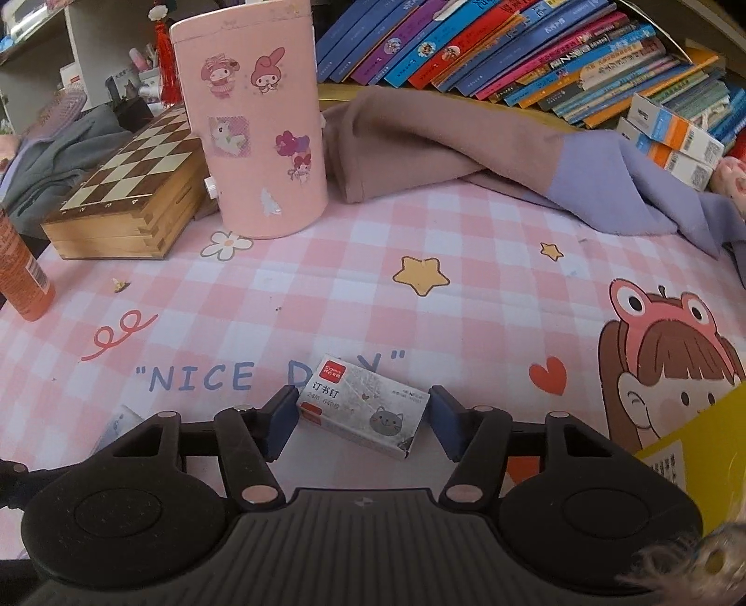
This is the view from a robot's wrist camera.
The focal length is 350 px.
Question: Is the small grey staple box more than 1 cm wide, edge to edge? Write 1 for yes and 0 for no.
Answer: 1

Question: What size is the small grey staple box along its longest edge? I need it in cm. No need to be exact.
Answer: 5 cm

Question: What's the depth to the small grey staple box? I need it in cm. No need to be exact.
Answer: 15 cm

